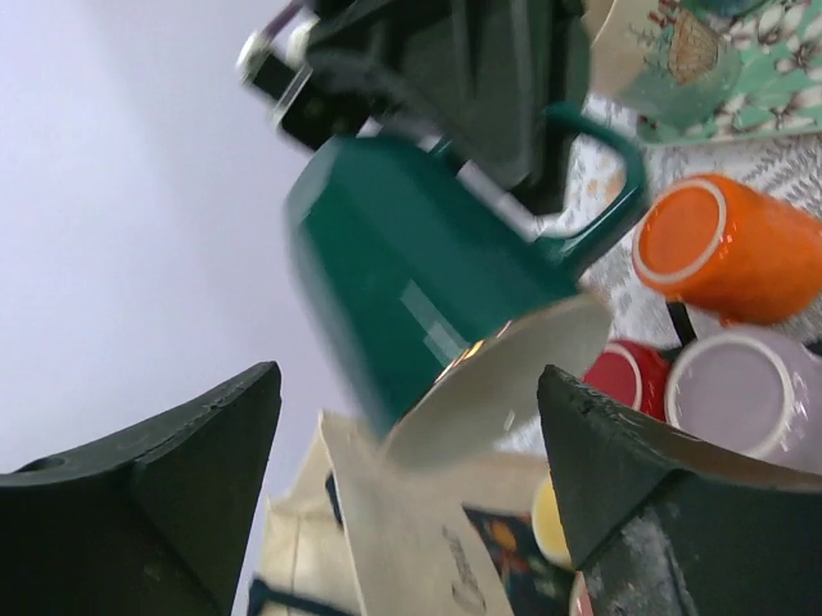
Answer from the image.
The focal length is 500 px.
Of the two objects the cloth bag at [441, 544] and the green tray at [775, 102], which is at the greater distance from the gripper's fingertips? the green tray
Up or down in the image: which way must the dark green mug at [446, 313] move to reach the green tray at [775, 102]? up
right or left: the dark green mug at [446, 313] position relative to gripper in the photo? right
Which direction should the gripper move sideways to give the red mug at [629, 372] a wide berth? left
